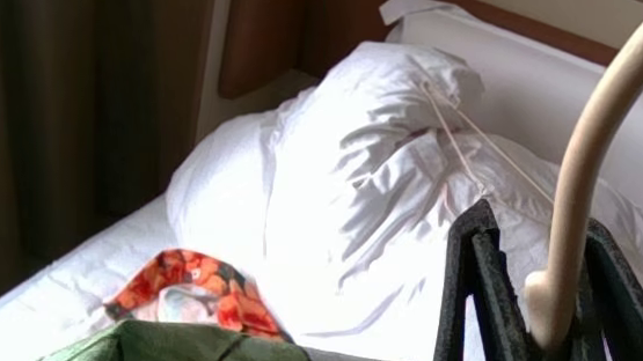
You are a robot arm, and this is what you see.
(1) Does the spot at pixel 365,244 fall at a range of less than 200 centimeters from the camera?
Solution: Yes
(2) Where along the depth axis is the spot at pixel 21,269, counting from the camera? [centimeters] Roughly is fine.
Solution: ~213 centimeters
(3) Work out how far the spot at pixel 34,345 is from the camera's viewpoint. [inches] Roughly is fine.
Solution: ~47 inches
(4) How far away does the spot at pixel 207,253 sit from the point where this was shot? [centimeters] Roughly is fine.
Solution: ~130 centimeters
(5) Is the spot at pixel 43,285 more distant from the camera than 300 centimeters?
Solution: No
